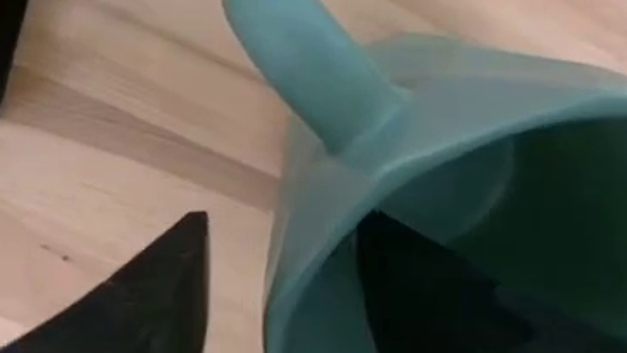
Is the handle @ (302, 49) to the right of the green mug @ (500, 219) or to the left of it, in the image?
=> left
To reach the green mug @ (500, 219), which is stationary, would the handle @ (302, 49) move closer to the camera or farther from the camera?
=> farther
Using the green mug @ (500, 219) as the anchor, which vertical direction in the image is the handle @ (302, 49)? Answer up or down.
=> up
